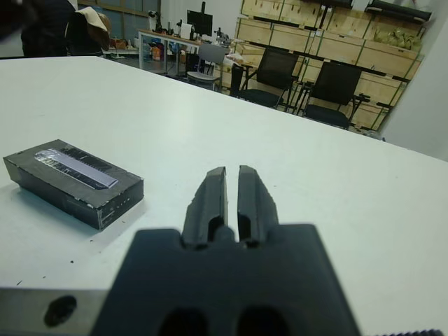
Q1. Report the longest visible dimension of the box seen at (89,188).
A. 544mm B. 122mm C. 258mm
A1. B

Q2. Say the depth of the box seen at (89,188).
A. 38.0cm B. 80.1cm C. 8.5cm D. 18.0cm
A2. D

